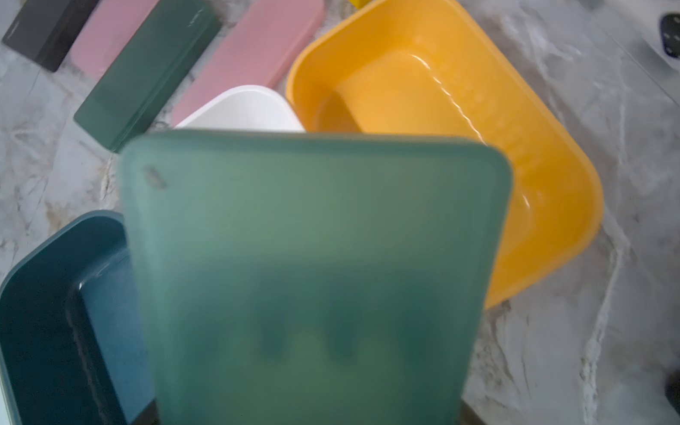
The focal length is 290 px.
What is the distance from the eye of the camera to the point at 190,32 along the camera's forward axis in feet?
1.049

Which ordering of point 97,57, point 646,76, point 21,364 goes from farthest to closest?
1. point 97,57
2. point 646,76
3. point 21,364

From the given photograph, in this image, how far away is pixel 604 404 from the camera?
0.254 m

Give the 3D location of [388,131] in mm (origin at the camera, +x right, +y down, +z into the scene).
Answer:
(47, -76, 303)

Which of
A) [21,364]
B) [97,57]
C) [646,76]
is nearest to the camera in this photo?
[21,364]

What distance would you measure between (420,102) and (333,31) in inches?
4.26

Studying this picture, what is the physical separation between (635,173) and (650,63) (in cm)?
10.9

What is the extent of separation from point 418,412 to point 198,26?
0.393 metres

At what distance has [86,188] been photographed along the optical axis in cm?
31.9

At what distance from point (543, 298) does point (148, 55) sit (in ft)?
1.531

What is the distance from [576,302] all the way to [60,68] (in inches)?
24.97

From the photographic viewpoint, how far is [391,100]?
0.309 meters

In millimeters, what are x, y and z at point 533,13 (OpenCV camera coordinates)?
(194, -188, 323)

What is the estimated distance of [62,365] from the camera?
257mm

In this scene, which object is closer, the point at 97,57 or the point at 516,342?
the point at 516,342

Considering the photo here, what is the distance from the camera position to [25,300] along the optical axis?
248 millimetres

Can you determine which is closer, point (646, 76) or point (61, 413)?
point (61, 413)

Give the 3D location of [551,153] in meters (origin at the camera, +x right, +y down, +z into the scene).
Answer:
(0.160, -0.041, 0.241)

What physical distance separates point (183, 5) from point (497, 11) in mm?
347

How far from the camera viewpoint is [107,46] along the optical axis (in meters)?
0.330

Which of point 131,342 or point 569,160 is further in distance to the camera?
point 131,342

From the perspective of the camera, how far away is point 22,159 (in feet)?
1.089

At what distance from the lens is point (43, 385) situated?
0.235 meters
